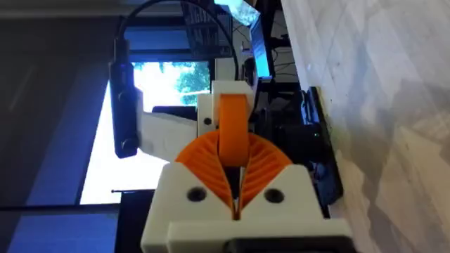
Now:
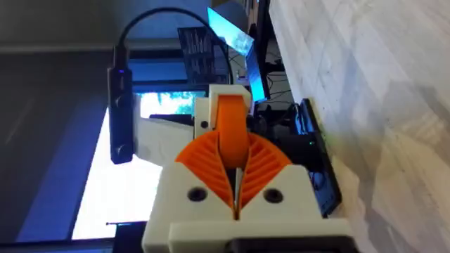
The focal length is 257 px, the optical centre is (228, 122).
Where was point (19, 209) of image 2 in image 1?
[28, 175]
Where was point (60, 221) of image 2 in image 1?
[68, 188]
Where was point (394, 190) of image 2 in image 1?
[397, 194]
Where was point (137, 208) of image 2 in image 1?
[142, 178]
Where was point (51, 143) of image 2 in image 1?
[54, 112]
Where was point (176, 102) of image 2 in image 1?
[178, 69]
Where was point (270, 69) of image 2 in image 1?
[276, 44]
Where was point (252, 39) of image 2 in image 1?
[258, 13]
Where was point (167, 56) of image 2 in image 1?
[169, 24]
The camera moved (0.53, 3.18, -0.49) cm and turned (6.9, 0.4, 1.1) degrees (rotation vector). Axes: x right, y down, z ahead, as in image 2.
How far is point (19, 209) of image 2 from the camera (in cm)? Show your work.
Match in image 1: (28, 175)
Lens distortion: small
Without the rotation = (28, 175) rotated by (-6.9, -0.4, -1.1) degrees = (20, 213)
Parallax in y = 213 - 209 = 4 px, too small to triangulate
Estimated depth ≈ 221.5 cm
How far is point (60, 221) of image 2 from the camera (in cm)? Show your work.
Match in image 1: (68, 188)
Lens distortion: small
Without the rotation = (68, 188) rotated by (-6.9, -0.4, -1.1) degrees = (61, 226)
Parallax in y = 226 - 221 = 5 px, too small to triangulate
Estimated depth ≈ 217.0 cm
